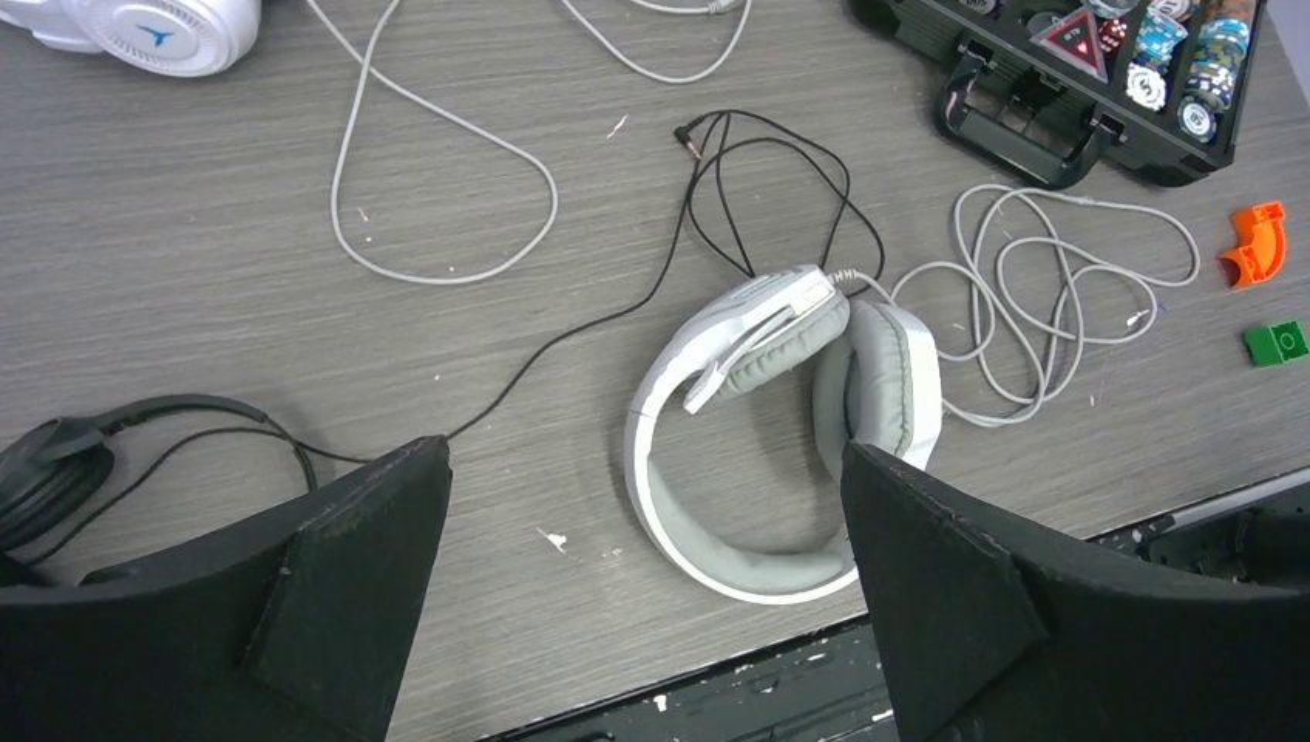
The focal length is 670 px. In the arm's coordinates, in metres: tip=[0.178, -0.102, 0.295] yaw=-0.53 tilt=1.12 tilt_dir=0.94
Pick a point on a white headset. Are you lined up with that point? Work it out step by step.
White headset: at (783, 320)
Spot straight below the gripper: (556, 508)
Error right in the image ≈ 0.117 m
Error up in the image ≈ 0.100 m
Image right, in the arm's axes = (cos(yaw), sin(yaw)) = (cos(-0.53), sin(-0.53)) = (0.863, -0.506)
Image up, in the arm's axes = (-sin(yaw), cos(yaw)) = (0.506, 0.863)
Move = error right × image right + error up × image up = 0.117 × (0.863, -0.506) + 0.100 × (0.506, 0.863) = (0.152, 0.027) m
Target = tip + move = (0.178, -0.102) + (0.152, 0.027) = (0.330, -0.075) m
Distance to move = √(0.152² + 0.027²) = 0.154 m
Lined up (within 0.02 m)? 0.154 ≥ 0.02, so no
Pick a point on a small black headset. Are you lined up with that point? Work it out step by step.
Small black headset: at (56, 464)
Spot straight below the gripper: (556, 508)
Error right in the image ≈ -0.251 m
Error up in the image ≈ 0.017 m
Image right, in the arm's axes = (cos(yaw), sin(yaw)) = (cos(-0.53), sin(-0.53)) = (0.863, -0.506)
Image up, in the arm's axes = (-sin(yaw), cos(yaw)) = (0.506, 0.863)
Move = error right × image right + error up × image up = -0.251 × (0.863, -0.506) + 0.017 × (0.506, 0.863) = (-0.208, 0.142) m
Target = tip + move = (0.178, -0.102) + (-0.208, 0.142) = (-0.030, 0.040) m
Distance to move = √((-0.208)² + 0.142²) = 0.252 m
Lined up (within 0.02 m)? 0.252 ≥ 0.02, so no
